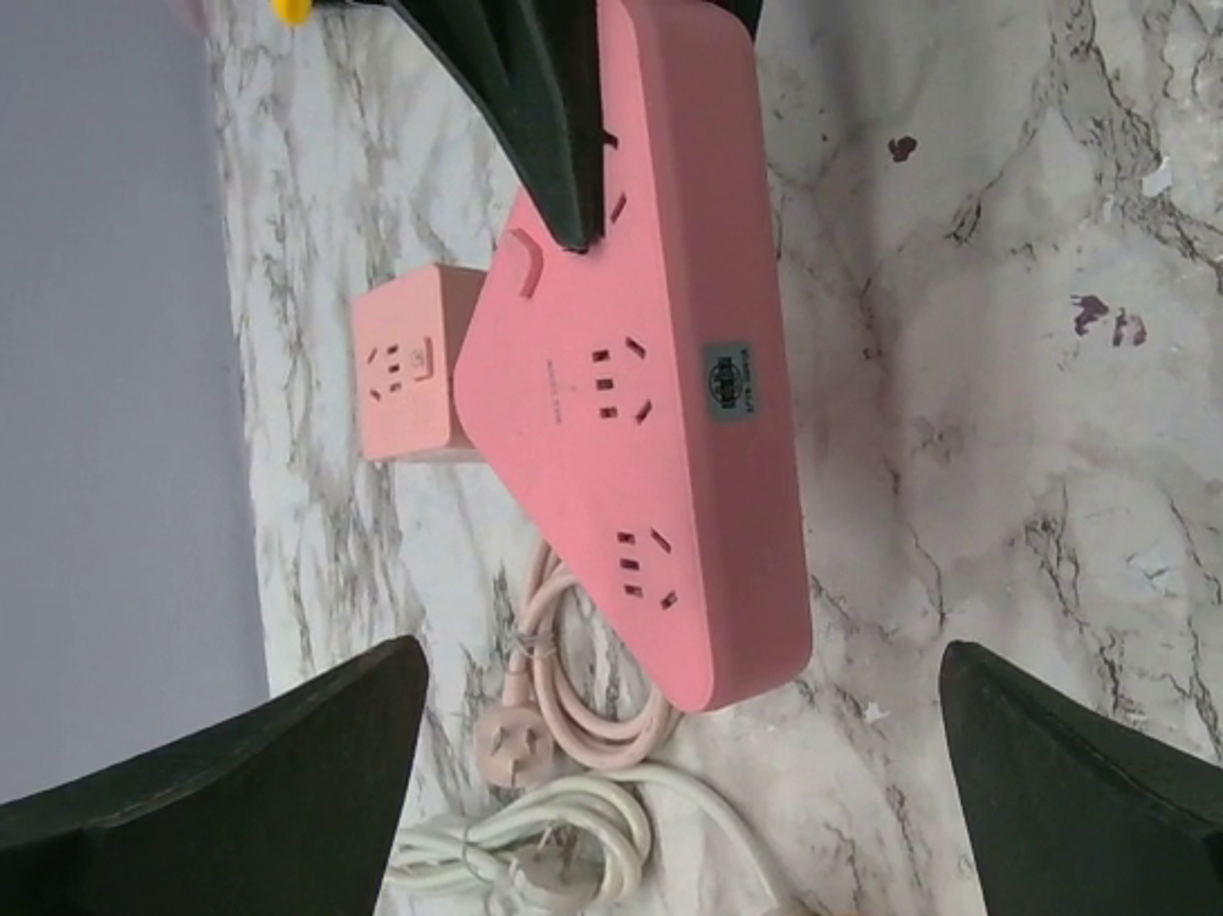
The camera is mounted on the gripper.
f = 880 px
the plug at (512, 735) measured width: 0.033 metres
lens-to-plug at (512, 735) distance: 0.376 metres
